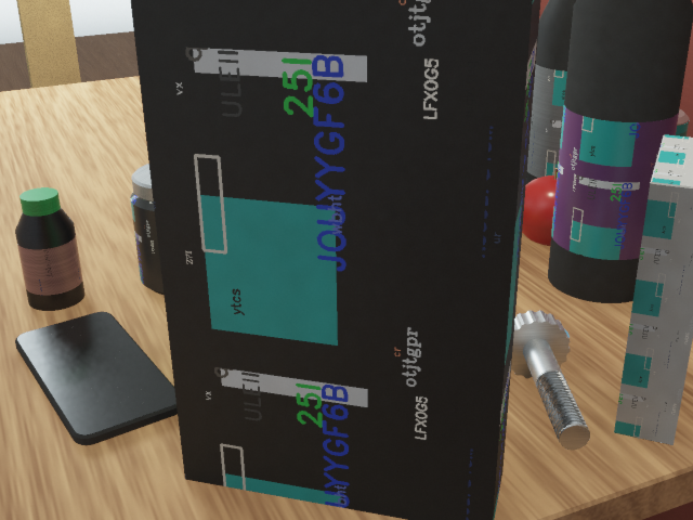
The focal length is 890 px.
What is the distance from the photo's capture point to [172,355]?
0.505 m

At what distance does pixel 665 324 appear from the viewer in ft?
1.765

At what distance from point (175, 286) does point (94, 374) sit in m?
0.189

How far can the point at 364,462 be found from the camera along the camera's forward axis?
50.1cm

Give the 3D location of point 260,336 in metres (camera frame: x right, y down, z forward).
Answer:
(-0.047, 0.041, 0.483)

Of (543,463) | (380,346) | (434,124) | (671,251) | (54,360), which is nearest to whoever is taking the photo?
(434,124)

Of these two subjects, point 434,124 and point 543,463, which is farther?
point 543,463

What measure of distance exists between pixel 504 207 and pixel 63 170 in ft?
2.488

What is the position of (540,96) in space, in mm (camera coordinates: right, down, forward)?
(188, -158, 864)

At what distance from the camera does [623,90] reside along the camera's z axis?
66.4cm

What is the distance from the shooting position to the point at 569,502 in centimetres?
52.4

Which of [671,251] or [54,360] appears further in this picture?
[54,360]

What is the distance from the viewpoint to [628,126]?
67.5cm

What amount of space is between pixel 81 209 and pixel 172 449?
440 mm

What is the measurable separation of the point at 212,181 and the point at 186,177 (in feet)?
0.047

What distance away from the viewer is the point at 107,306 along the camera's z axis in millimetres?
747

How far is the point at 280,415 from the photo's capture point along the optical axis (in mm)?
503
